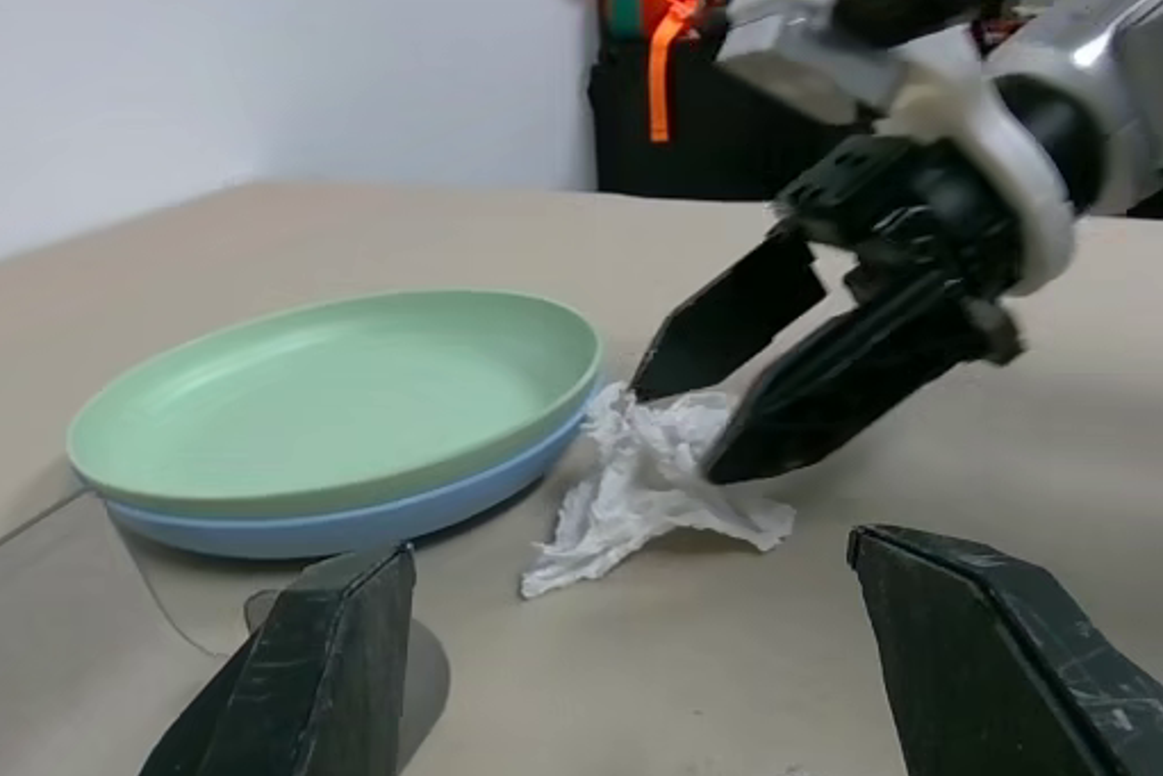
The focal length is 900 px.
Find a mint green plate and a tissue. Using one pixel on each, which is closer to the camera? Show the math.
Mint green plate: pixel (212, 422), depth ≈ 36.3 cm
Tissue: pixel (642, 490), depth ≈ 27.7 cm
Depths: 27.7 < 36.3
Closer to the camera: tissue
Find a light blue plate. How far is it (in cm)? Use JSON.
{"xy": [415, 517], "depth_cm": 27.8}
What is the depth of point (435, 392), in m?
0.368
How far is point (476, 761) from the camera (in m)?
0.205
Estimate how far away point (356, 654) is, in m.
0.076
